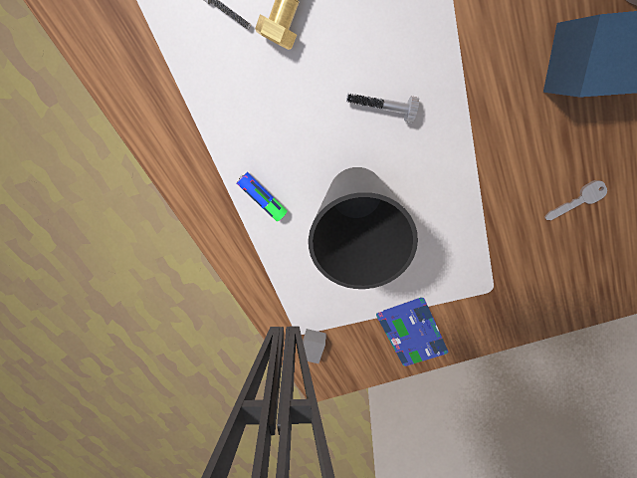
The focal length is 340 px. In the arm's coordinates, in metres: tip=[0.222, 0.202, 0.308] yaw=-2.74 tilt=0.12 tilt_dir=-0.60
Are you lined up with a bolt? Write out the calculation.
Bolt: at (388, 105)
Going straight down, the gripper lands at: (322, 151)
Gap right in the image ≈ 0.052 m
Gap up in the image ≈ 0.038 m
Image right, in the arm's axes = (cos(yaw), sin(yaw)) = (cos(-2.74), sin(-2.74)) = (-0.920, -0.391)
Image up, in the arm's axes = (-sin(yaw), cos(yaw)) = (0.391, -0.920)
Move = gap right × image right + gap up × image up = 0.052 × (-0.920, -0.391) + 0.038 × (0.391, -0.920) = (-0.033, -0.055) m
Target = tip + move = (0.222, 0.202) + (-0.033, -0.055) = (0.189, 0.147) m
Length of the move = √((-0.033)² + (-0.055)²) = 0.064 m
Lined up (within 0.02 m)? 0.064 ≥ 0.02, so no
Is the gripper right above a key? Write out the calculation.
Key: at (586, 196)
Going straight down, the gripper lands at: (322, 151)
Gap right in the image ≈ 0.228 m
Gap up in the image ≈ -0.040 m
Image right, in the arm's axes = (cos(yaw), sin(yaw)) = (cos(-2.74), sin(-2.74)) = (-0.920, -0.391)
Image up, in the arm's axes = (-sin(yaw), cos(yaw)) = (0.391, -0.920)
Move = gap right × image right + gap up × image up = 0.228 × (-0.920, -0.391) + (-0.040) × (0.391, -0.920) = (-0.225, -0.052) m
Target = tip + move = (0.222, 0.202) + (-0.225, -0.052) = (-0.003, 0.150) m
Length of the move = √((-0.225)² + (-0.052)²) = 0.231 m
Lined up (within 0.02 m)? 0.231 ≥ 0.02, so no
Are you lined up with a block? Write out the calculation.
Block: at (314, 345)
Going straight down, the gripper lands at: (322, 151)
Gap right in the image ≈ -0.012 m
Gap up in the image ≈ -0.205 m
Image right, in the arm's axes = (cos(yaw), sin(yaw)) = (cos(-2.74), sin(-2.74)) = (-0.920, -0.391)
Image up, in the arm's axes = (-sin(yaw), cos(yaw)) = (0.391, -0.920)
Move = gap right × image right + gap up × image up = -0.012 × (-0.920, -0.391) + (-0.205) × (0.391, -0.920) = (-0.069, 0.193) m
Target = tip + move = (0.222, 0.202) + (-0.069, 0.193) = (0.153, 0.395) m
Length of the move = √((-0.069)² + 0.193²) = 0.205 m
Lined up (within 0.02 m)? 0.205 ≥ 0.02, so no
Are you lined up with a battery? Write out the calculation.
Battery: at (262, 196)
Going straight down, the gripper lands at: (322, 151)
Gap right in the image ≈ -0.053 m
Gap up in the image ≈ -0.036 m
Image right, in the arm's axes = (cos(yaw), sin(yaw)) = (cos(-2.74), sin(-2.74)) = (-0.920, -0.391)
Image up, in the arm's axes = (-sin(yaw), cos(yaw)) = (0.391, -0.920)
Move = gap right × image right + gap up × image up = -0.053 × (-0.920, -0.391) + (-0.036) × (0.391, -0.920) = (0.035, 0.054) m
Target = tip + move = (0.222, 0.202) + (0.035, 0.054) = (0.257, 0.256) m
Length of the move = √(0.035² + 0.054²) = 0.064 m
Lined up (within 0.02 m)? 0.064 ≥ 0.02, so no
